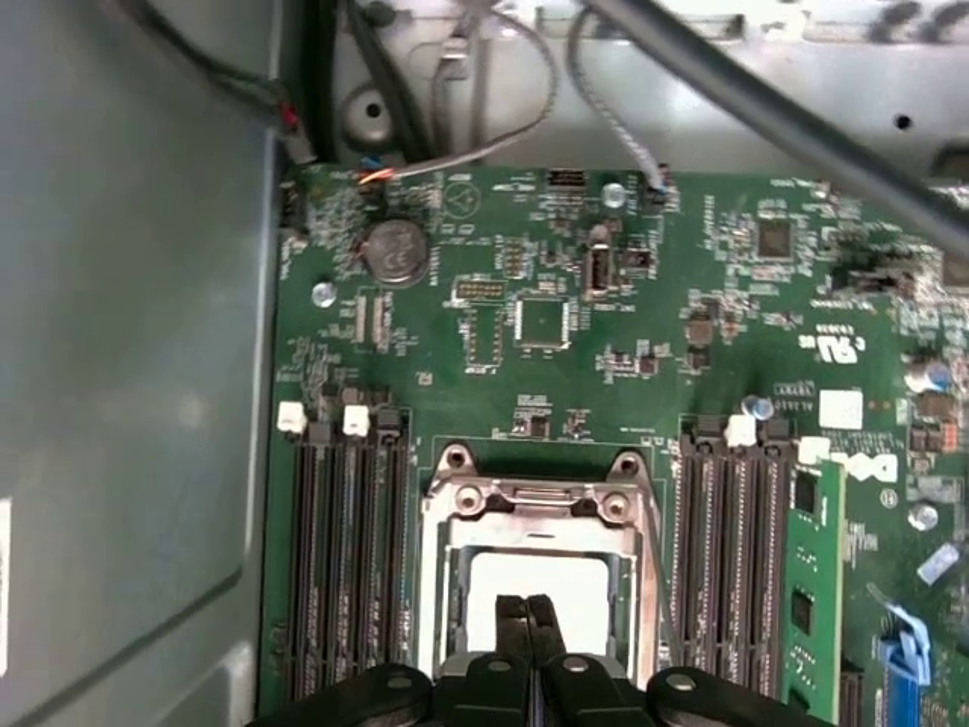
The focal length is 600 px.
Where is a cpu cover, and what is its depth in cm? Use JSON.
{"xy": [538, 509], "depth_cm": 18.9}
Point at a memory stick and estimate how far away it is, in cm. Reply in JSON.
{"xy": [815, 592], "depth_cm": 16.7}
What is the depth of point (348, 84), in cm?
21.8
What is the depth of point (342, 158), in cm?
21.8
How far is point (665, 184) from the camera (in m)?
0.193
